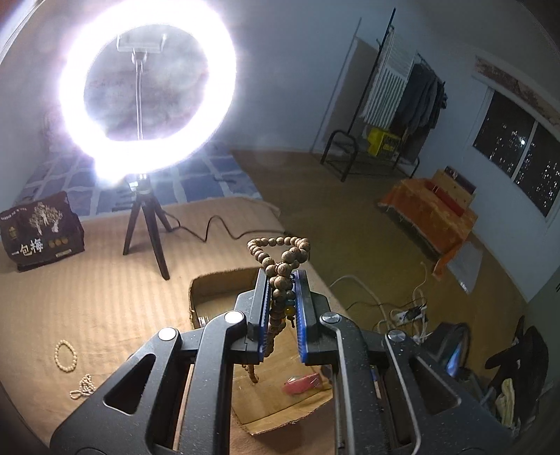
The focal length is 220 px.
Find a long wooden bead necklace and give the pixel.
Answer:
[280,266]

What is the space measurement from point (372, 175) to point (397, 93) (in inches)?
36.24

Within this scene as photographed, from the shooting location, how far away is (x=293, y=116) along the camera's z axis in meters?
1.742

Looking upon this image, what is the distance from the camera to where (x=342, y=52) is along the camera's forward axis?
1.438 m

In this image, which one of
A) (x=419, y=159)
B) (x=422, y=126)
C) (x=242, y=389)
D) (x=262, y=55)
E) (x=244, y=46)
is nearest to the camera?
(x=242, y=389)

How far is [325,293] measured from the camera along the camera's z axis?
459 millimetres

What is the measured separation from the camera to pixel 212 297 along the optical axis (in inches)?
14.28

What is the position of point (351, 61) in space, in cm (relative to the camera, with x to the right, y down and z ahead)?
(66.5, -149.4, 153.6)

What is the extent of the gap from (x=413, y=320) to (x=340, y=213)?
80.0 cm

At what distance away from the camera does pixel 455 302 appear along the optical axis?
37.91 inches

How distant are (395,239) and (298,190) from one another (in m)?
0.753

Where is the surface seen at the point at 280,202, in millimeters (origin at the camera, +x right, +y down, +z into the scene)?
(1, -107, 1281)

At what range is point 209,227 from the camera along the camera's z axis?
509 millimetres

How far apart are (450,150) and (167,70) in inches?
121.01

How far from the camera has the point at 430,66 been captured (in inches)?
65.27

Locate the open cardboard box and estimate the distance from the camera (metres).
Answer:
[224,280], 0.359 metres

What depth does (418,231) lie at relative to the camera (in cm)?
132.3

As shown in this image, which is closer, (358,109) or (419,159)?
(358,109)

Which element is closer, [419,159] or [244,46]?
[244,46]
